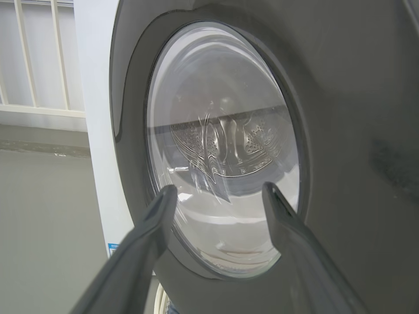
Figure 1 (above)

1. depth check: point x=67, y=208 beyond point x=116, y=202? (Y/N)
Y.
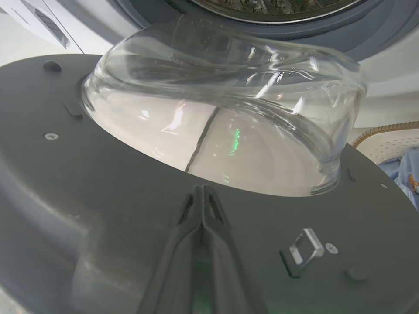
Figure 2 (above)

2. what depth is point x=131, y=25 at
Around 0.28 m.
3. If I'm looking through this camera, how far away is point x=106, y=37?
Around 0.30 m.
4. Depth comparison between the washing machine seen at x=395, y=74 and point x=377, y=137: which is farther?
Point x=377, y=137.
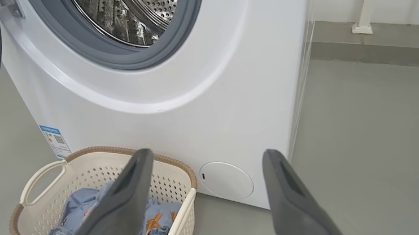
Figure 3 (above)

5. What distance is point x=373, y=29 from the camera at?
Around 1.05 m.
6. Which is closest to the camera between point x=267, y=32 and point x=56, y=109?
Point x=267, y=32.
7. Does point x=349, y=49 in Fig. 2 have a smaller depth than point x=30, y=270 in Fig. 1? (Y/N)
Y.
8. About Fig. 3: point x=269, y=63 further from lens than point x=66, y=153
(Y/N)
N.
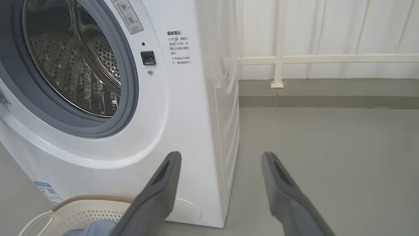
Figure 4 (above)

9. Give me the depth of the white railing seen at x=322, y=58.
Around 1.03 m.
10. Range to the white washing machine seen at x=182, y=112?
Around 0.35 m.
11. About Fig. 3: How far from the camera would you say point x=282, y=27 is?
Around 0.32 m.
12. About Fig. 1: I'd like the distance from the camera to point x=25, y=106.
Around 1.21 m.
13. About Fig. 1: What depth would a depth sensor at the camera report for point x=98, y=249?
Around 0.68 m.
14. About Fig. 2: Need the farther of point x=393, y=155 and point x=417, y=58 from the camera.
Point x=393, y=155.
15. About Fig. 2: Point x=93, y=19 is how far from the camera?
Around 0.27 m.
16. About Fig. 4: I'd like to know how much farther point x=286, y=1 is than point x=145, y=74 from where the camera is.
Around 0.57 m.
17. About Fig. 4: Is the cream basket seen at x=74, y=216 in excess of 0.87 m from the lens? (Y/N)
N.
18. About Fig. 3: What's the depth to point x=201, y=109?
Around 0.44 m.
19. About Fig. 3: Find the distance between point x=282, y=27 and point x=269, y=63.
Around 0.05 m.
